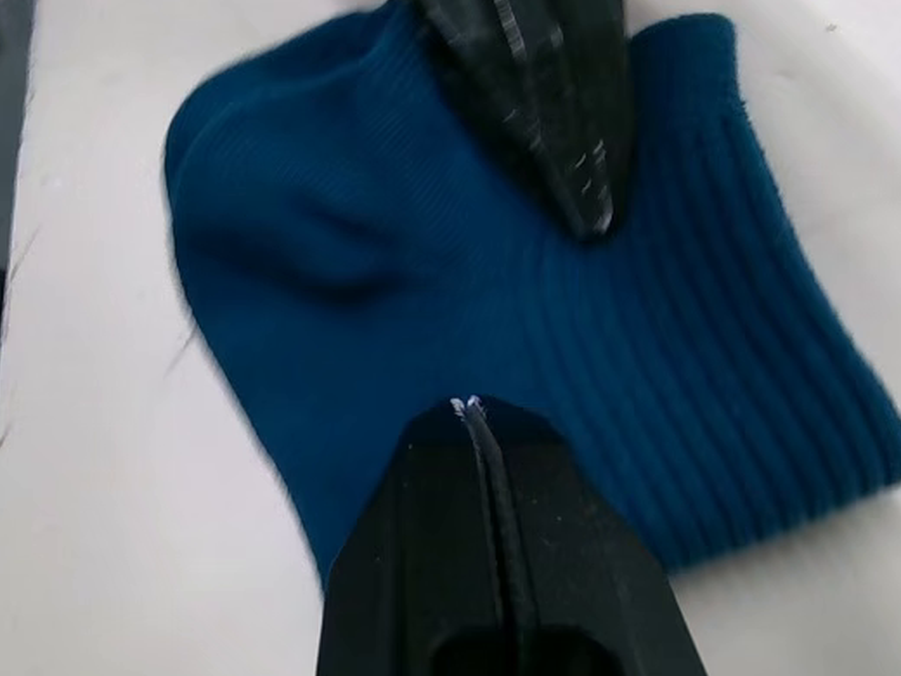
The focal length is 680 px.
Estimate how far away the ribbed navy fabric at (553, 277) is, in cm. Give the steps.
True size ≈ 8.6 cm
Edge pixels: (246, 410), (771, 184)
Size in the image = √((771 − 246)² + (410 − 184)²) = 572 px
Distance from the camera = focal length × true size ÷ size in the image = 680 × 8.6 ÷ 572 = 10.2 cm
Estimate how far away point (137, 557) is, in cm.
10.8
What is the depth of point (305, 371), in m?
0.109
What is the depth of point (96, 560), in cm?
10.8
